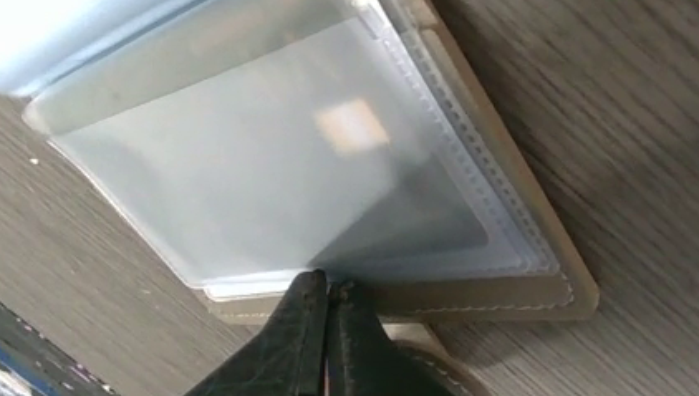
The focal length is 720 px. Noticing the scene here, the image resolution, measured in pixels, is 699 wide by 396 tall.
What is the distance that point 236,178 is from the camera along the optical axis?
0.132 m

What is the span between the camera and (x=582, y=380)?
139 millimetres

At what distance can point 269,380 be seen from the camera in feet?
0.289

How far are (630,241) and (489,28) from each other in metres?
0.040

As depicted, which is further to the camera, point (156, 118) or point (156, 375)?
point (156, 375)

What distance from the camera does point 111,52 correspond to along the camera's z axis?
122mm

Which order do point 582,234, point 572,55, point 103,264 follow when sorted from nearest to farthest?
point 572,55, point 582,234, point 103,264

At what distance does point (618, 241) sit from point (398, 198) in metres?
0.035

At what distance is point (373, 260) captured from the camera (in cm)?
13.3

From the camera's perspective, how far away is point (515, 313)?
0.128m

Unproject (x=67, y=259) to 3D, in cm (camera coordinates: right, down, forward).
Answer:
(-8.9, 1.9, 22.3)

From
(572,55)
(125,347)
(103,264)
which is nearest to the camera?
(572,55)

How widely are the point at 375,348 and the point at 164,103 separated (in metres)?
0.058

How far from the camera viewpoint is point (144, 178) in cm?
14.6

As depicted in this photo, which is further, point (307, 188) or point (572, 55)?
point (307, 188)

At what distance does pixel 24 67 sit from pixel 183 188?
0.036m

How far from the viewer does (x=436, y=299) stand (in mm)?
133

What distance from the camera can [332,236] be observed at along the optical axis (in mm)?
133

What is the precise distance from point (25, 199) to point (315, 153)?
0.125 meters

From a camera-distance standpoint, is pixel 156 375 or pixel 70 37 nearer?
pixel 70 37

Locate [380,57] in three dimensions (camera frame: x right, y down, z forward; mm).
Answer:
(4, -19, 99)

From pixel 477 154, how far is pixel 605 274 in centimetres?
3.2

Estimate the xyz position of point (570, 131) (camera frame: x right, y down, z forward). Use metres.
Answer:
(0.031, -0.009, 0.101)
